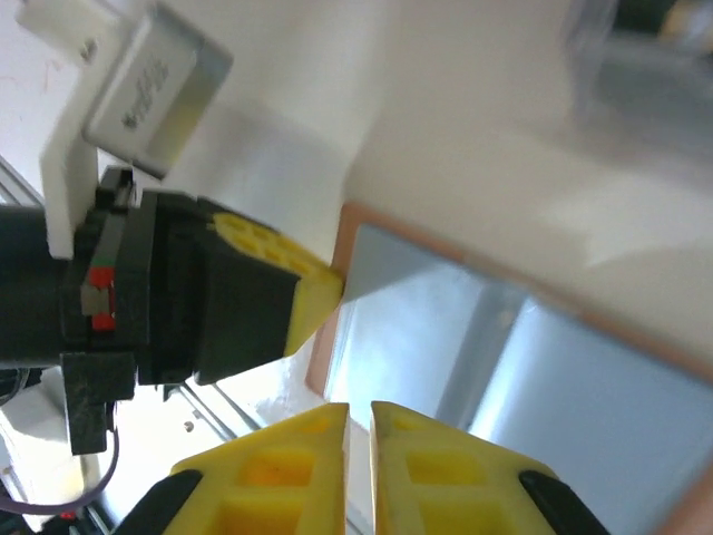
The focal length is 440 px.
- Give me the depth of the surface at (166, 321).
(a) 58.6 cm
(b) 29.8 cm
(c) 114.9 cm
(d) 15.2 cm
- d
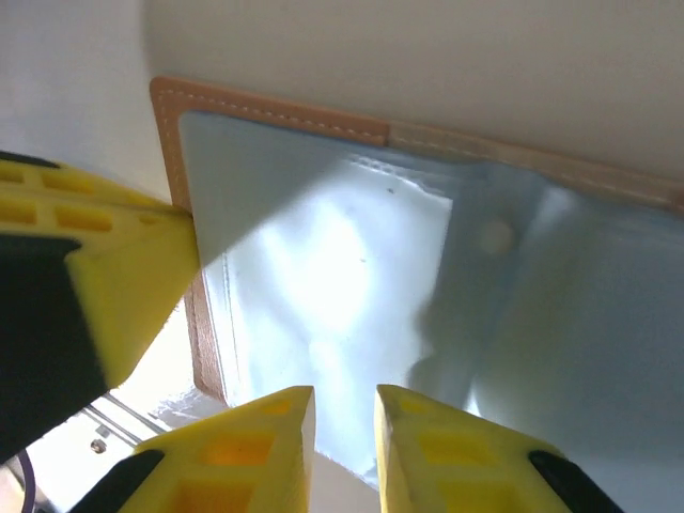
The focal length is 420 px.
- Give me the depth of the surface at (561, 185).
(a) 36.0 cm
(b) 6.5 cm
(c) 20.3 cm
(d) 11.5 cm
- b
